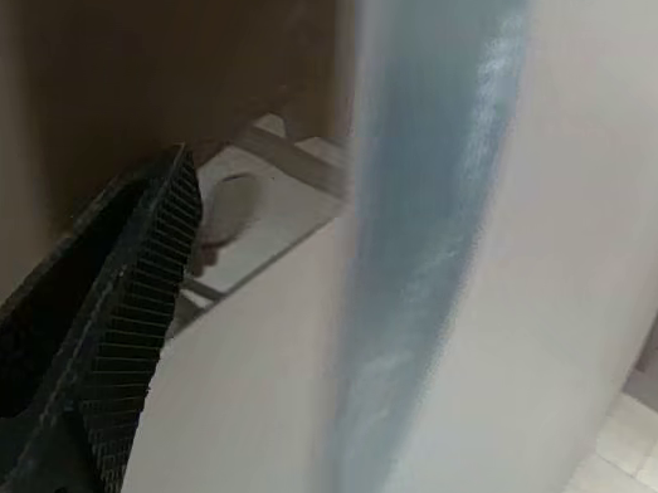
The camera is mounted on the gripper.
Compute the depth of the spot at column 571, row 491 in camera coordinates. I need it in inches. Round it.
The spot at column 571, row 491 sits about 40 in away.
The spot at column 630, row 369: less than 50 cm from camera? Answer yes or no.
No.
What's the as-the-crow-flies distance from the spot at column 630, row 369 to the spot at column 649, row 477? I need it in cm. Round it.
It's about 16 cm.
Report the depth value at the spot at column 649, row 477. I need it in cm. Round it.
104 cm or so.
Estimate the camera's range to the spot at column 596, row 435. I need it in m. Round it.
I'd estimate 1.07 m.
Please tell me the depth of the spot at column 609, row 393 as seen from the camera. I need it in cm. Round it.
About 101 cm from the camera.
